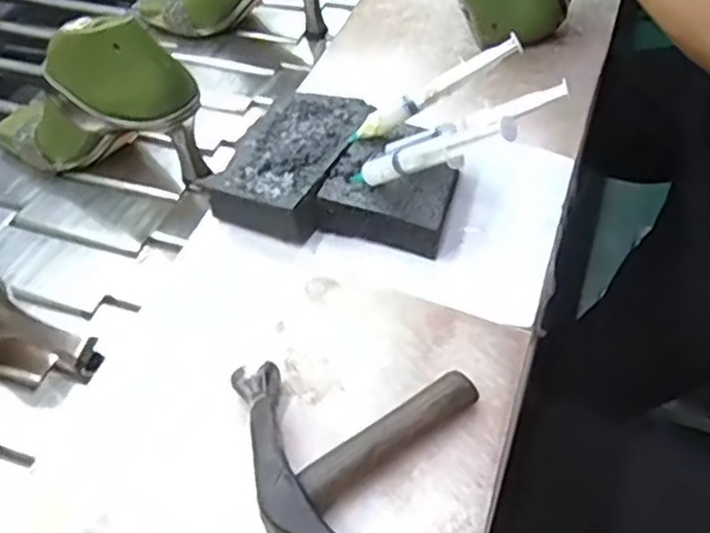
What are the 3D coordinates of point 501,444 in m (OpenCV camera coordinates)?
(0.083, 0.101, 0.406)

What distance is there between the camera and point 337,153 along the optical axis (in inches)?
20.50

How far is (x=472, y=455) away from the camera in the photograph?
0.401 metres

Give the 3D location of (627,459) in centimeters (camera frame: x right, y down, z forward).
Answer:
(21.5, 15.2, 55.7)

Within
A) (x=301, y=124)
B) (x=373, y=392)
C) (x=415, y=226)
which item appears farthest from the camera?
(x=301, y=124)

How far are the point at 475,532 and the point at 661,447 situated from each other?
24.2 centimetres

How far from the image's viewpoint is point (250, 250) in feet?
1.716

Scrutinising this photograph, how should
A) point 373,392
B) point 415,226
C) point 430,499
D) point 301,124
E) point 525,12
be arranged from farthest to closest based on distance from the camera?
1. point 525,12
2. point 301,124
3. point 415,226
4. point 373,392
5. point 430,499

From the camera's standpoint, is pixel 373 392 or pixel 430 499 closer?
pixel 430 499

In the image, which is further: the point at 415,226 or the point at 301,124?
the point at 301,124

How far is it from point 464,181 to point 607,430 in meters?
0.236

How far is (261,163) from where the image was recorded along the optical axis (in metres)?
0.528

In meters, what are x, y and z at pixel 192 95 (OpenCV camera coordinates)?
(-0.127, -0.135, 0.572)

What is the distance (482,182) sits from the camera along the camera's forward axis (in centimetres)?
53.4

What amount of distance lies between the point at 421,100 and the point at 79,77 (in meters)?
0.269

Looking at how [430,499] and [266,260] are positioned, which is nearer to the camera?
[430,499]

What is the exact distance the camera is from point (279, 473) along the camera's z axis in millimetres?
380

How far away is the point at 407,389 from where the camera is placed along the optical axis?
428 millimetres

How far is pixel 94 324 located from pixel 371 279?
0.216 meters

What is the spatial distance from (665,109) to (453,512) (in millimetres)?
681

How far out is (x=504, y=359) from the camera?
440mm

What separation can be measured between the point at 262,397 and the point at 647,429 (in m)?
0.323

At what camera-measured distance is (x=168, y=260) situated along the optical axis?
0.578 m
